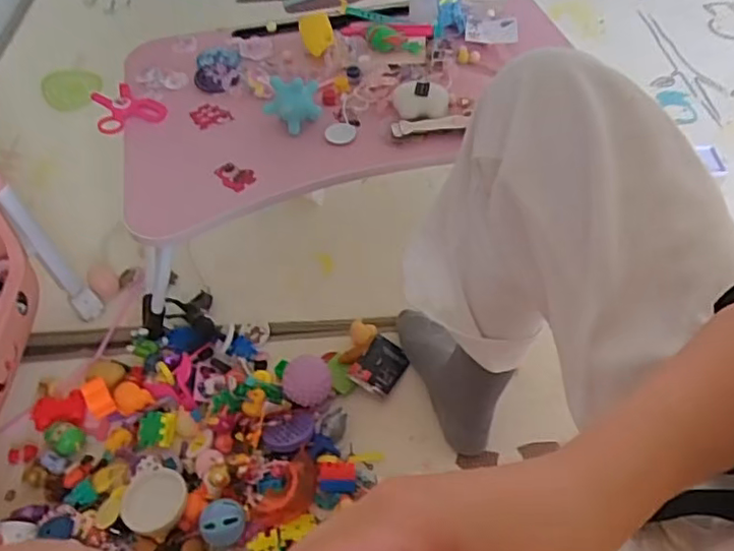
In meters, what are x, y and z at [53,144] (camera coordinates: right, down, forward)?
(-0.594, -0.248, 1.162)

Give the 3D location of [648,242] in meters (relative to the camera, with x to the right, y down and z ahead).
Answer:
(0.195, -0.023, 0.426)

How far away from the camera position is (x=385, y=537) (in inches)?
8.26

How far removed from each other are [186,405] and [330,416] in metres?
0.187

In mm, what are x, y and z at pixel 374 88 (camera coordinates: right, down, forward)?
(9, -230, 758)

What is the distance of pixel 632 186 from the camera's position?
0.435 metres

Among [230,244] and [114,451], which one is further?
[230,244]

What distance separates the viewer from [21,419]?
792 mm

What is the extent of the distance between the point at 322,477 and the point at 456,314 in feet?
0.828

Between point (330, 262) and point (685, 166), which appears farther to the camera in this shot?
point (330, 262)

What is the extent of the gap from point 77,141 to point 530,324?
0.962 m

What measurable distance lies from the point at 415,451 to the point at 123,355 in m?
0.416

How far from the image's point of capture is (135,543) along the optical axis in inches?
26.12

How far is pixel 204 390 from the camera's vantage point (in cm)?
78.6

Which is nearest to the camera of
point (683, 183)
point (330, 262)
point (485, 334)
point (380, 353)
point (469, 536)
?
point (469, 536)

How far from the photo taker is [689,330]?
1.311 ft

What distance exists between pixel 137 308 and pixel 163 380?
13.8cm

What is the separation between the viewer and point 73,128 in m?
1.180

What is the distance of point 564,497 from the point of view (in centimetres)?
22.0

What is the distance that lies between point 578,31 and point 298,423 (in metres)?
1.009

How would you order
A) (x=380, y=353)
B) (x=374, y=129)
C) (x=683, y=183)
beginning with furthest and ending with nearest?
1. (x=380, y=353)
2. (x=374, y=129)
3. (x=683, y=183)

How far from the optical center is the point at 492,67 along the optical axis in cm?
78.8

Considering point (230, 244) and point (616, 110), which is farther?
point (230, 244)
